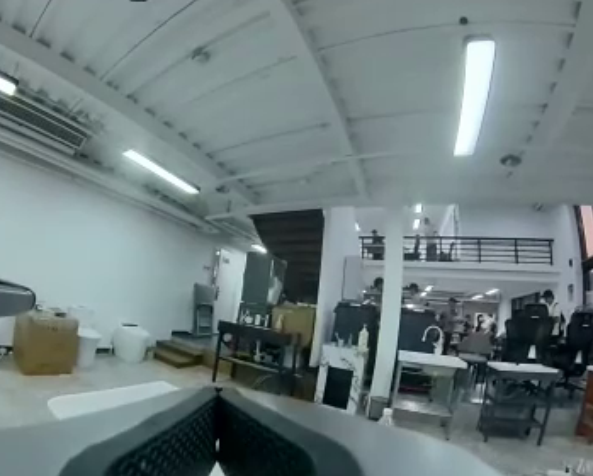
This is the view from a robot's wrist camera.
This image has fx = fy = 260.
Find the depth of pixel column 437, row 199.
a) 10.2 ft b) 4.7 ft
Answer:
a) 10.2 ft
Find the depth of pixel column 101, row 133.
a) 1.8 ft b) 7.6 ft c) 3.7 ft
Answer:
b) 7.6 ft
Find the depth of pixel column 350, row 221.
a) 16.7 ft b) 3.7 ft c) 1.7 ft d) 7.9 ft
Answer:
a) 16.7 ft
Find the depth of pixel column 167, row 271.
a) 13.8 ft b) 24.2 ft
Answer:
a) 13.8 ft
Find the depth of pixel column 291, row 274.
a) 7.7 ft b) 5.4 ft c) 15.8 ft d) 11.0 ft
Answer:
c) 15.8 ft
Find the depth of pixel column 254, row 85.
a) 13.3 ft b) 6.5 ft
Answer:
b) 6.5 ft
